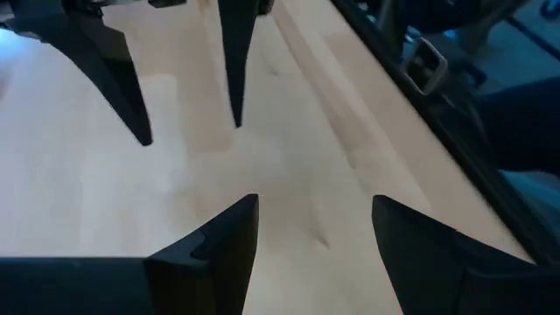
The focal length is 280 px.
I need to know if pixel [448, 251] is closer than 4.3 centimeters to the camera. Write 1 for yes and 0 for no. 0
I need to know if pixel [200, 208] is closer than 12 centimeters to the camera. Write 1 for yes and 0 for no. 0
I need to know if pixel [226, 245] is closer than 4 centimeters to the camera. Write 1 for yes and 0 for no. 0
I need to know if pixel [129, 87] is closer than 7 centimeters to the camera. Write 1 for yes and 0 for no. 0
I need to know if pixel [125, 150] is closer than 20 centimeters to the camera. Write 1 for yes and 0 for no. 0
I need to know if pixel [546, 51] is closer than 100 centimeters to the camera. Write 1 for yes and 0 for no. 0
